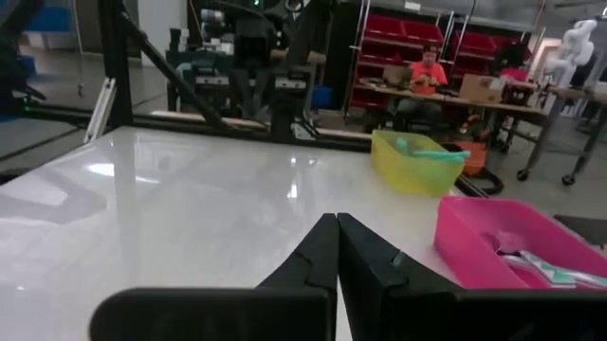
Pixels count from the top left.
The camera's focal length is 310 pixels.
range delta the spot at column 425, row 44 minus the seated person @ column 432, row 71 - 0.80 m.
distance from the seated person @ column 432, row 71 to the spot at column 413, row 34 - 1.13 m.
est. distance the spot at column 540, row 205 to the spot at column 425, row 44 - 2.44 m.
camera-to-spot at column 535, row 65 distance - 3.60 m.
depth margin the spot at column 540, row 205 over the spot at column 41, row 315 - 2.47 m.
